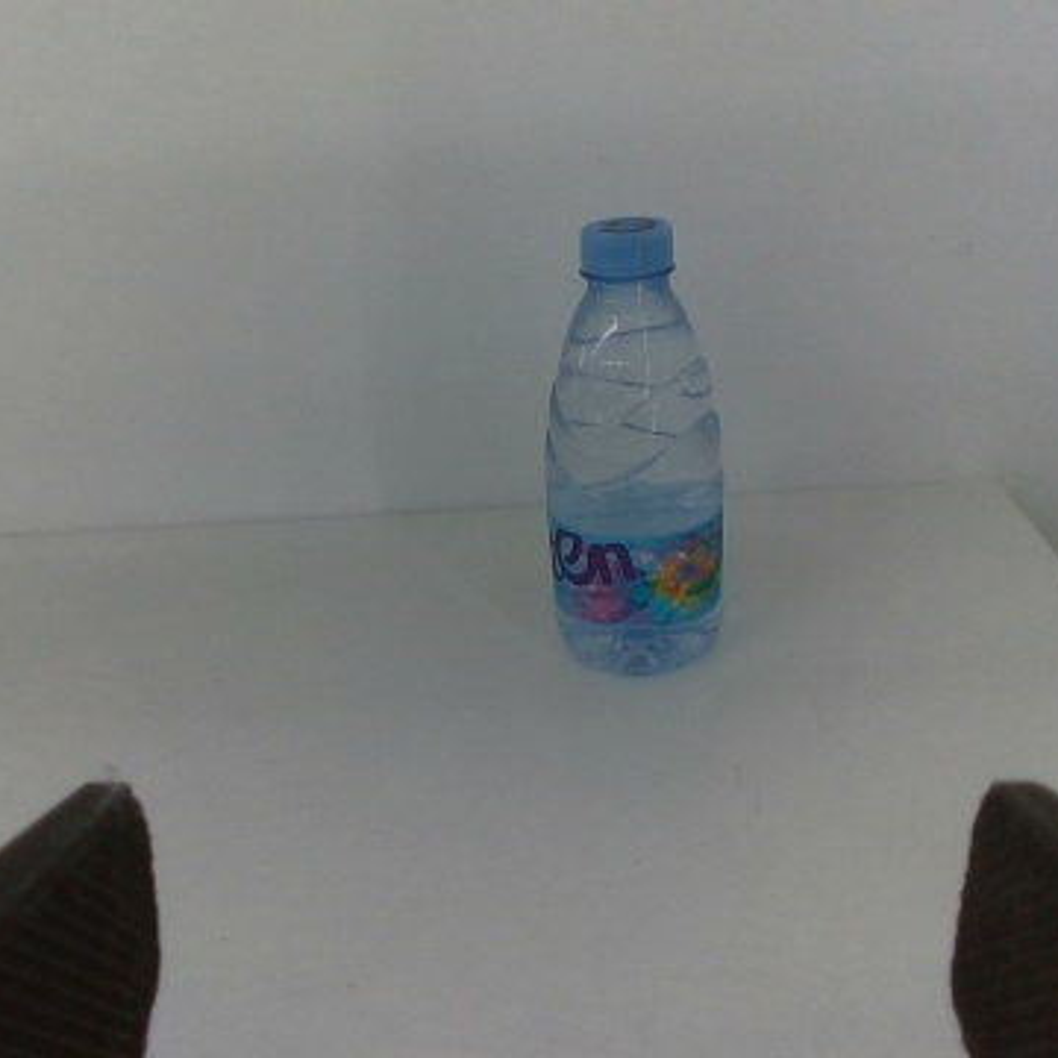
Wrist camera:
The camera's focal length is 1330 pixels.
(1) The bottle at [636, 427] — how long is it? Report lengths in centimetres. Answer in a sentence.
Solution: Measured end to end, the bottle at [636, 427] is approximately 16.6 cm.
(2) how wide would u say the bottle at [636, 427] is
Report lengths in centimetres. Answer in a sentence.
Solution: The real width of the bottle at [636, 427] is roughly 6.1 cm.
